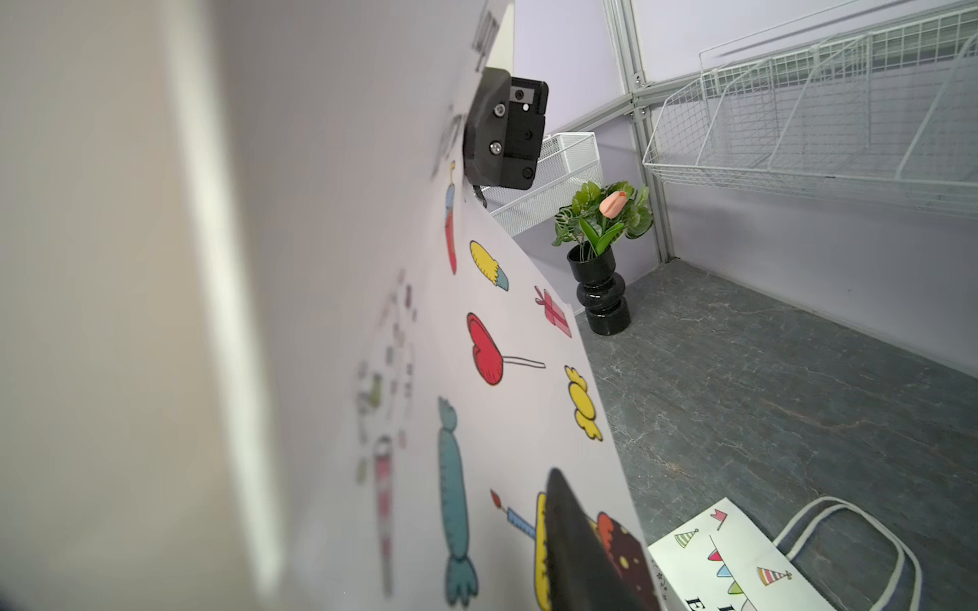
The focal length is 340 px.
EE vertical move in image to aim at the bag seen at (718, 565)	down
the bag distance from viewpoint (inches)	14.9
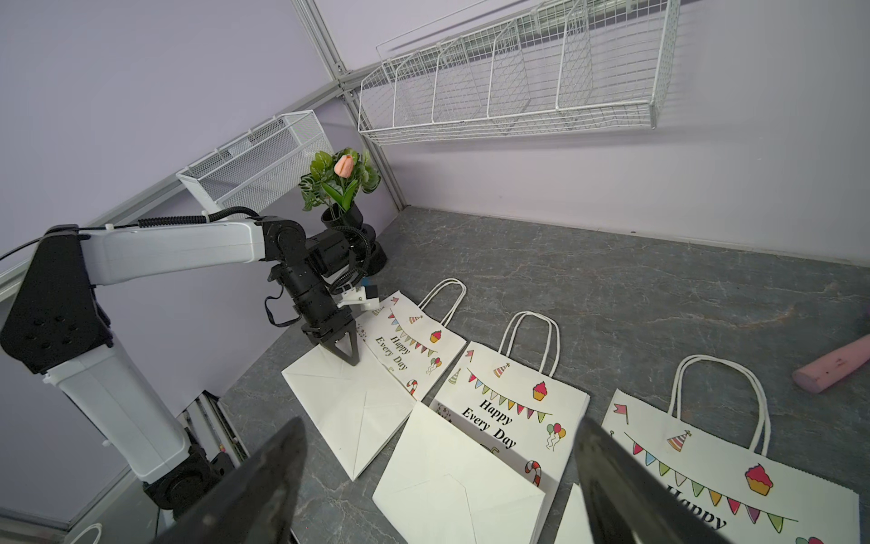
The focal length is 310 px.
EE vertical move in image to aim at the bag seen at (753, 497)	down
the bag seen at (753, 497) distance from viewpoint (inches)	12.3
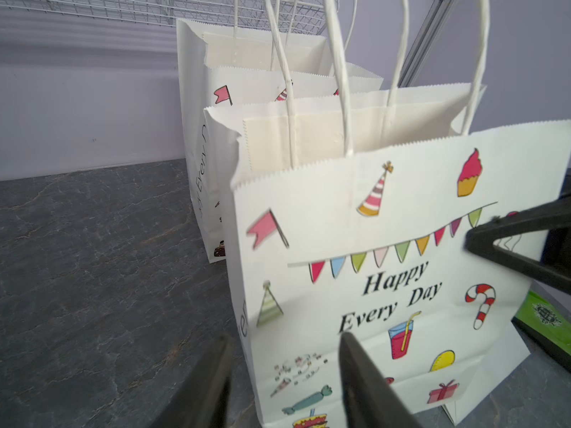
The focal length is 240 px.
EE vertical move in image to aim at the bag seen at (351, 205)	up
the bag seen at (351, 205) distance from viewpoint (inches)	5.0
